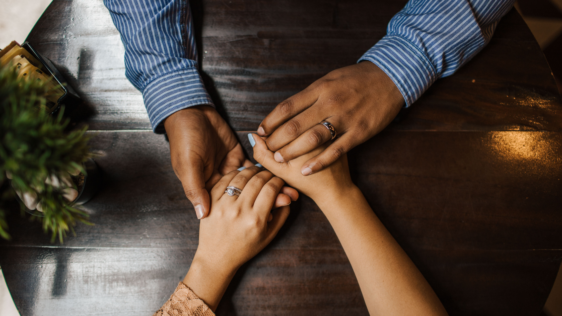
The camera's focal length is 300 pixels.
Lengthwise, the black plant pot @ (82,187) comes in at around ten centimetres.
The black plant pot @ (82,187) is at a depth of thirty-six centimetres.
